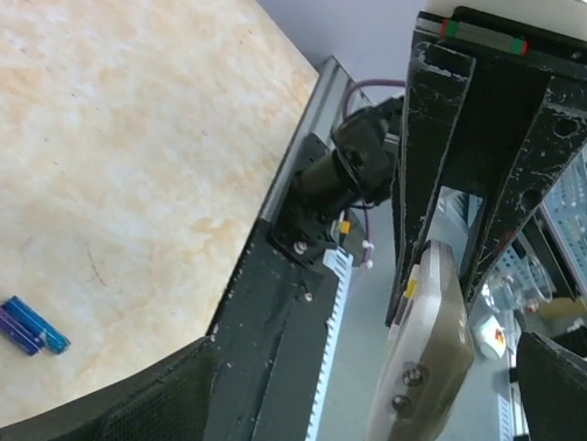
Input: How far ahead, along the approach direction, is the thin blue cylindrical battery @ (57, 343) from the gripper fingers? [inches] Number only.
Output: 3.3
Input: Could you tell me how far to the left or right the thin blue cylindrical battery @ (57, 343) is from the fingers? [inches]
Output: left 7.5
